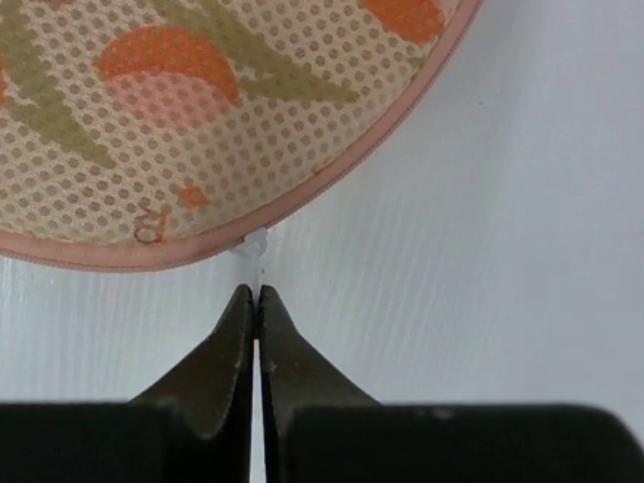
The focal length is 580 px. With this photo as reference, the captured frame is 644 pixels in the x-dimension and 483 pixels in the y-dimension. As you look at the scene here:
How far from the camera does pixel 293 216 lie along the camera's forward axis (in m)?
0.190

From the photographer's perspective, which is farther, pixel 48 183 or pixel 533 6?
pixel 533 6

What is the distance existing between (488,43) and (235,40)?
101 millimetres

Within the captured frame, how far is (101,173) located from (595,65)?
0.169 metres

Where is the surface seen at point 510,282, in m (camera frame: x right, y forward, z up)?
(0.068, 0.218, -0.015)

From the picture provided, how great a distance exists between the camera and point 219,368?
9.2cm

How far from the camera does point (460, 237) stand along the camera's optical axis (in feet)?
0.681

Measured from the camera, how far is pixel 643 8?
20.1 centimetres

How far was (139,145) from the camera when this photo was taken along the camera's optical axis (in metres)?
0.122

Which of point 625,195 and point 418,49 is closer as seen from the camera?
point 418,49

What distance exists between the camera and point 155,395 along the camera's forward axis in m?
0.083

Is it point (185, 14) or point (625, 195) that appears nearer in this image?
point (185, 14)

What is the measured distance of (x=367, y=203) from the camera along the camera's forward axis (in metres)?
0.195

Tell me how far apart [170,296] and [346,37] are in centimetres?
10.2

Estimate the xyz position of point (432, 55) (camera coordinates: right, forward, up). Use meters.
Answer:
(0.026, 0.138, 0.044)

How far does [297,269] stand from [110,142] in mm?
89

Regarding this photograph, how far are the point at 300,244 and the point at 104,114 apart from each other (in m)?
0.089

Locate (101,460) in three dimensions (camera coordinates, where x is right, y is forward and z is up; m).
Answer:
(-0.012, 0.031, -0.012)

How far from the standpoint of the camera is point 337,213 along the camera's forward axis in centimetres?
19.4

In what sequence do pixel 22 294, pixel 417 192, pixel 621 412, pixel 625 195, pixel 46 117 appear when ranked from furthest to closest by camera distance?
pixel 621 412, pixel 625 195, pixel 417 192, pixel 22 294, pixel 46 117

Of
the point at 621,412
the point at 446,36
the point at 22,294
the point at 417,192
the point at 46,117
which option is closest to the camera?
the point at 46,117

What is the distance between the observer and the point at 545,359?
0.232 meters

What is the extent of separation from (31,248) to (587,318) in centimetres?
20.0
